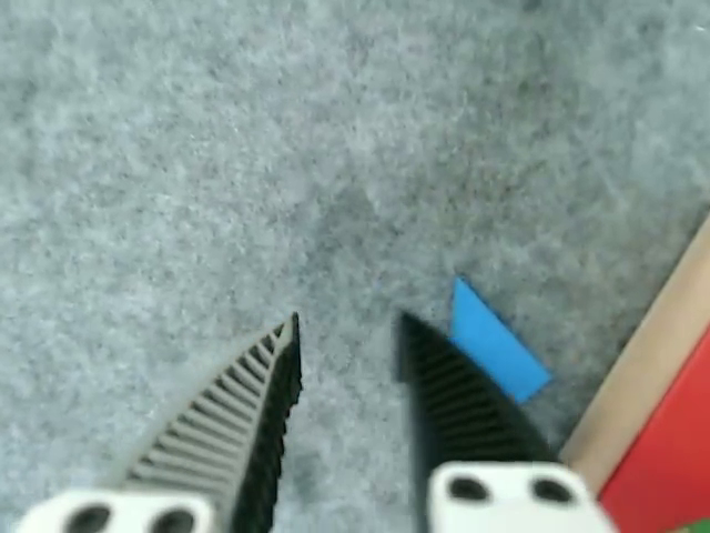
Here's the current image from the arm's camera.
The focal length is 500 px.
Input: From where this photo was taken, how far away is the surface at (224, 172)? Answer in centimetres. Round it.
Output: It's about 13 centimetres away.
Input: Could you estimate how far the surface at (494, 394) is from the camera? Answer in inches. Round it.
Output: About 4 inches from the camera.
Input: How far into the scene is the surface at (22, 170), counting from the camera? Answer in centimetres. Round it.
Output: Maybe 13 centimetres.
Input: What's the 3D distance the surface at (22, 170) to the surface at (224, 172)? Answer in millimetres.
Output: Roughly 53 millimetres.
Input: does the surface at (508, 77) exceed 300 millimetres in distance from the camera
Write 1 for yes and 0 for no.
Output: 0
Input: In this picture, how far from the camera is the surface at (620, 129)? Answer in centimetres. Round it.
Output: Around 13 centimetres.
